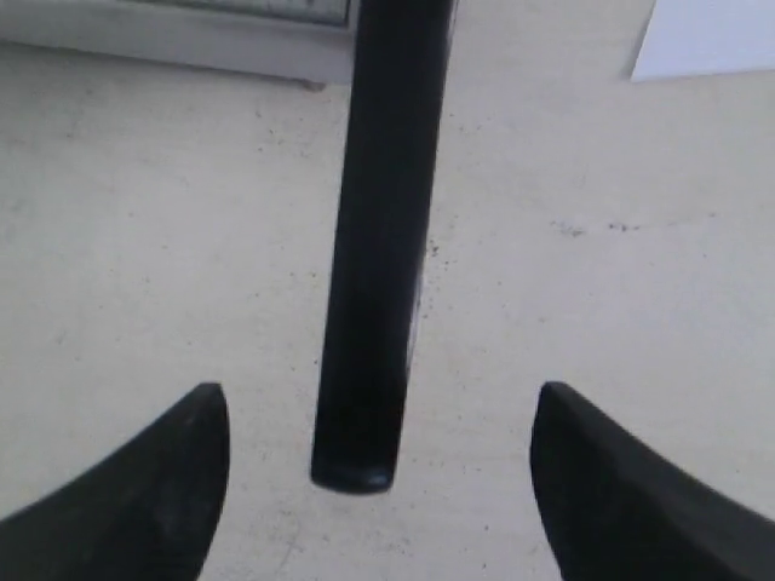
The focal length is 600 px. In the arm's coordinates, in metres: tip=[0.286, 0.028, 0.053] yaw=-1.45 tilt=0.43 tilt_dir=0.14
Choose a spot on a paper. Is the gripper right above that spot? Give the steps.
Paper: at (695, 36)
Going straight down, the gripper lands at: (380, 383)
Offset right in the image ~ 0.097 m
Offset up in the image ~ 0.110 m
Image right, in the arm's axes = (cos(yaw), sin(yaw)) = (cos(-1.45), sin(-1.45)) = (0.121, -0.993)
Image up, in the arm's axes = (-sin(yaw), cos(yaw)) = (0.993, 0.121)
Move = offset right * image right + offset up * image up = 0.097 * (0.121, -0.993) + 0.110 * (0.993, 0.121) = (0.121, -0.083) m
Target = tip + move = (0.286, 0.028) + (0.121, -0.083) = (0.407, -0.055) m
Length of the move = sqrt(0.121**2 + (-0.083)**2) = 0.147 m
Lined up (within 0.02 m)? 0.147 >= 0.02, so no
